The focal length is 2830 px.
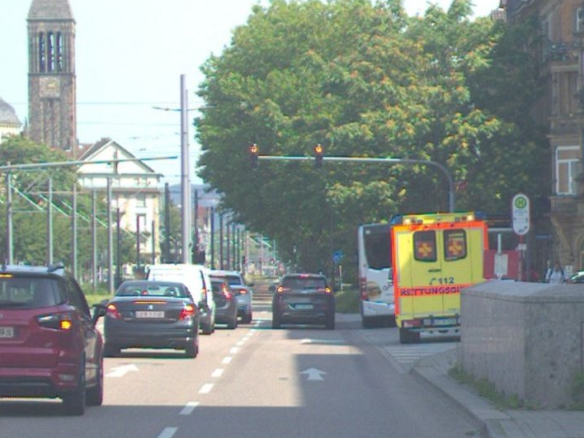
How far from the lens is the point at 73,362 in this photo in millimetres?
29577

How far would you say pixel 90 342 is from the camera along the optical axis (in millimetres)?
29664

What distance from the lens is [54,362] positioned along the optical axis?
29.6 metres

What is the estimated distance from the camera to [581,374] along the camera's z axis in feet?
97.6

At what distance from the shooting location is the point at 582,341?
97.7 feet

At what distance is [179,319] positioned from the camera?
50.4 metres

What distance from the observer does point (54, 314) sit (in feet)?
96.9

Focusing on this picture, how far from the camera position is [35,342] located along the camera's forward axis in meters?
29.6

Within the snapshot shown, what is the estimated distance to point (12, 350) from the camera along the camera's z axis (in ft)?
97.0
